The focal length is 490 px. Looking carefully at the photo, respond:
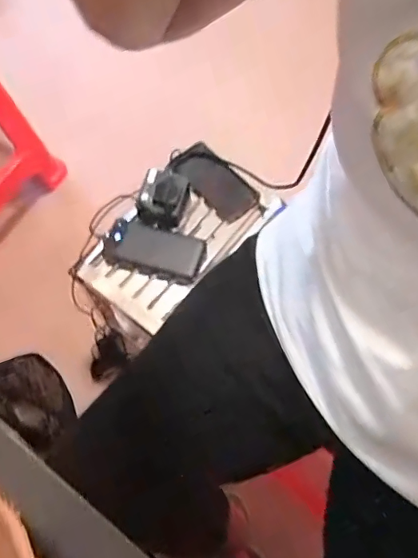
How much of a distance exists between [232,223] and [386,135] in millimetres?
552

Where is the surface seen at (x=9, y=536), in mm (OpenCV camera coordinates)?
(-89, 115, 217)

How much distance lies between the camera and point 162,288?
74.1 cm

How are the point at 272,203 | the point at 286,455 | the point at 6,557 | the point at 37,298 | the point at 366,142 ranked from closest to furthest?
the point at 6,557
the point at 366,142
the point at 286,455
the point at 272,203
the point at 37,298

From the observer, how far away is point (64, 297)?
3.577 ft

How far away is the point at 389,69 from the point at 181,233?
56.5 centimetres

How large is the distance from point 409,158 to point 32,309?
966 mm

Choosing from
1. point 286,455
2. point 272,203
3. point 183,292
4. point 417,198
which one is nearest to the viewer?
point 417,198

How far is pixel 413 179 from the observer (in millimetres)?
247

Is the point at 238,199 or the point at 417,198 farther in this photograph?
the point at 238,199

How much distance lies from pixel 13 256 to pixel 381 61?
95.5 cm

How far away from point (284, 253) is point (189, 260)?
36.6cm

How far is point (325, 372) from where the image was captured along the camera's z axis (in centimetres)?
36.0

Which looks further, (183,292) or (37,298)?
(37,298)

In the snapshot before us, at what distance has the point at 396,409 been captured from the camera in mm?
316

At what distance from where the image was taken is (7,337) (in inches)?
41.03

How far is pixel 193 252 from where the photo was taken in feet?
2.461

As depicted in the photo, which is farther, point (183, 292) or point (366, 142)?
point (183, 292)

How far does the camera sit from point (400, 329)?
0.309m

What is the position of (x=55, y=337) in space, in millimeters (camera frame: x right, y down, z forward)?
(-345, 131, 1079)

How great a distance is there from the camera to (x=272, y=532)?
668 millimetres

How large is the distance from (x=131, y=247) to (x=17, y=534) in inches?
22.05

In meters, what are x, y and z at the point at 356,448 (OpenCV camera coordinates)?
(0.106, 0.122, 0.364)
